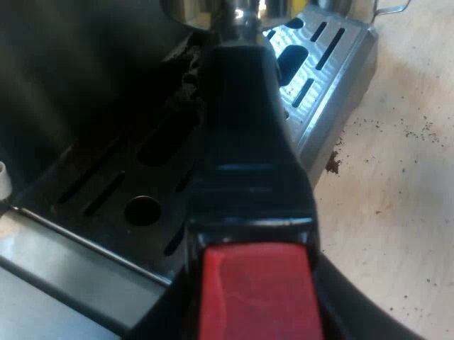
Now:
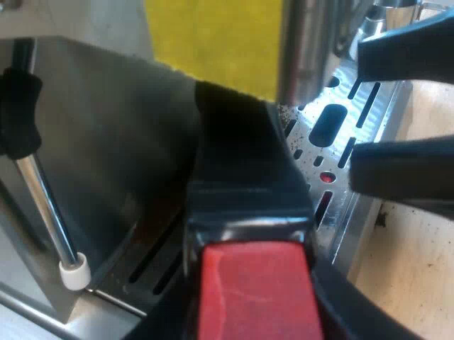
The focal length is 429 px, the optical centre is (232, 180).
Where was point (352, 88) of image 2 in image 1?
[315, 31]
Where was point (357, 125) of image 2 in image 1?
[317, 67]
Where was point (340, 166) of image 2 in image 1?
[294, 105]
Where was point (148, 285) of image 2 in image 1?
[79, 208]
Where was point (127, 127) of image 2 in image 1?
[57, 30]
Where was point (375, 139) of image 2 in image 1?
[333, 82]
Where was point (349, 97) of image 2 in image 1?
[311, 39]
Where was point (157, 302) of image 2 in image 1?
on the gripper
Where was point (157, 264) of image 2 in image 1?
[90, 188]
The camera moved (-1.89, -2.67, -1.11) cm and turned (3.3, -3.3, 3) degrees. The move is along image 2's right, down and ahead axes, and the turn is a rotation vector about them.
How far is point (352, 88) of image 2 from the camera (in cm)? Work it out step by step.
Match in image 1: (315, 31)
Lens distortion: small
Without the rotation = (315, 31) rotated by (-3.3, 3.3, -3) degrees = (332, 52)
Disparity in y = 52 - 88 = -36 px
Pixels from centre = 52 - 180 = -128 px
Depth = (focal length * move down - pixels from centre * move ahead) / disparity = (429 * (-2.67) - (-128) * (-1.11)) / (-36) = (-1145.43 - 142.08) / (-36) = -1287.51 / (-36) = 35.8 cm
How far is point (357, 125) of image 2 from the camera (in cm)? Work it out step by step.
Match in image 1: (317, 67)
Lens distortion: small
Without the rotation = (317, 67) rotated by (-3.3, 3.3, -3) degrees = (336, 87)
Disparity in y = 87 - 125 = -38 px
Pixels from centre = 87 - 180 = -93 px
Depth = (focal length * move down - pixels from centre * move ahead) / disparity = (429 * (-2.67) - (-93) * (-1.11)) / (-38) = (-1145.43 - 103.23) / (-38) = -1248.66 / (-38) = 32.9 cm
